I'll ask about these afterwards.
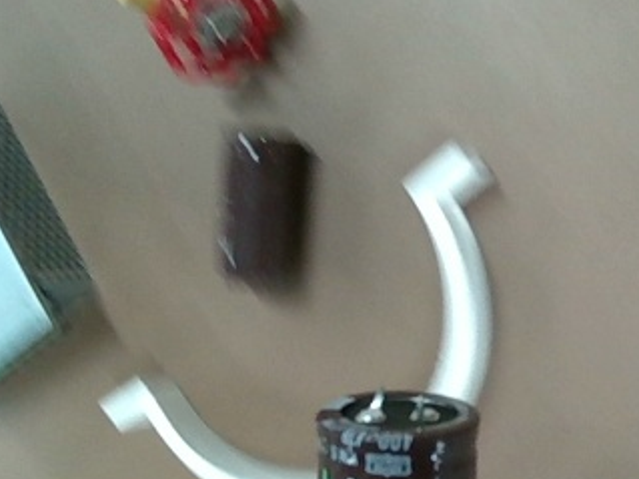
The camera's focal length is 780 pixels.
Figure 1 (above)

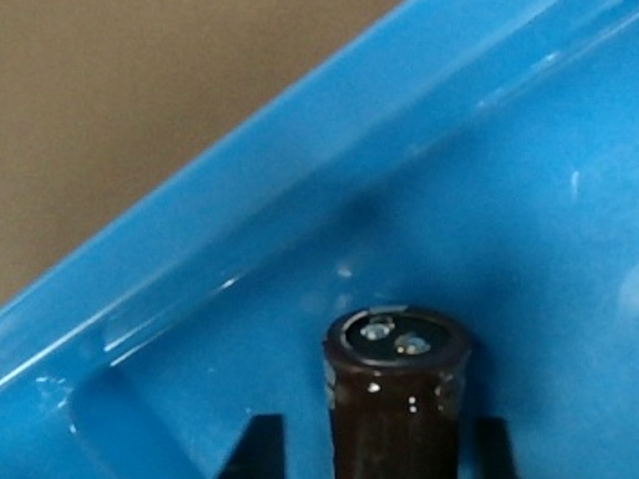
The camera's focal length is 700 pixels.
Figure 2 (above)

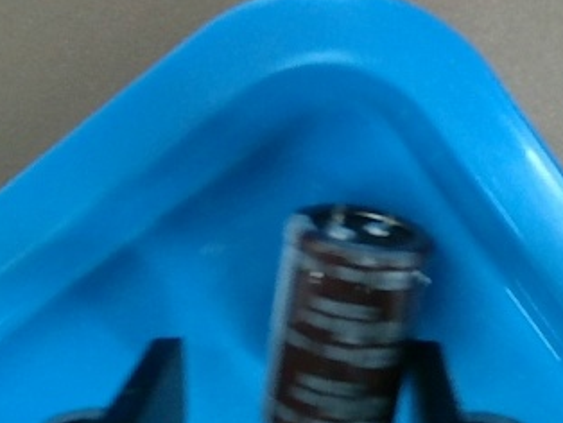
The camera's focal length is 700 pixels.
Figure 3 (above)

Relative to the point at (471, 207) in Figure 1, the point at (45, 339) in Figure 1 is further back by 9 cm.
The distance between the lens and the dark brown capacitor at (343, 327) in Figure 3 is 13 cm.
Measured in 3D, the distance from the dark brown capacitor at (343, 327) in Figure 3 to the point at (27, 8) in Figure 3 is 10 cm.
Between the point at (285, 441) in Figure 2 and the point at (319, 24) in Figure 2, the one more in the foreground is the point at (319, 24) in Figure 2.
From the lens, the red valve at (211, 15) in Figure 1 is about 32 cm away.
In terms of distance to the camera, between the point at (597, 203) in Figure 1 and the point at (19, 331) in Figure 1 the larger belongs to the point at (19, 331) in Figure 1.
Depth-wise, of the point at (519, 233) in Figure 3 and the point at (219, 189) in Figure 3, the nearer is the point at (519, 233) in Figure 3.
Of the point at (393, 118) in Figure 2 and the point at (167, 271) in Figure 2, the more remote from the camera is the point at (167, 271) in Figure 2.
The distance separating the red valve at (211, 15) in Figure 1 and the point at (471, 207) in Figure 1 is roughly 12 cm.
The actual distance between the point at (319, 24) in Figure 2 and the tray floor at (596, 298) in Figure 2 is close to 8 cm.
